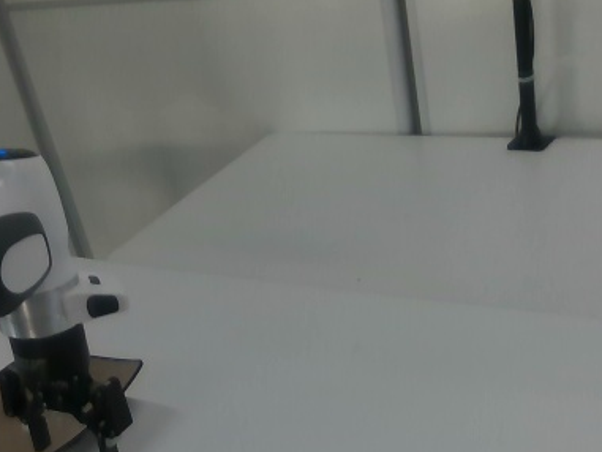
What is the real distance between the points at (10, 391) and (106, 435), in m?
0.12
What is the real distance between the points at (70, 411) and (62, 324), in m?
0.11
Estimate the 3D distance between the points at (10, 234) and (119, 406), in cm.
24.1
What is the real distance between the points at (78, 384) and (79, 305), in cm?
9.1
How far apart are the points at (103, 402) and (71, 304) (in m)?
0.11
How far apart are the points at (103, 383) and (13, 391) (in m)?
0.12
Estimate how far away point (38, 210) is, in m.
0.91
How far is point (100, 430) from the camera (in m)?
1.02
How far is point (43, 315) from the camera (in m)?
0.95
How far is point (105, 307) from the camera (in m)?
0.98
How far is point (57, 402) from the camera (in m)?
1.03
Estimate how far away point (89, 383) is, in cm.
101.2
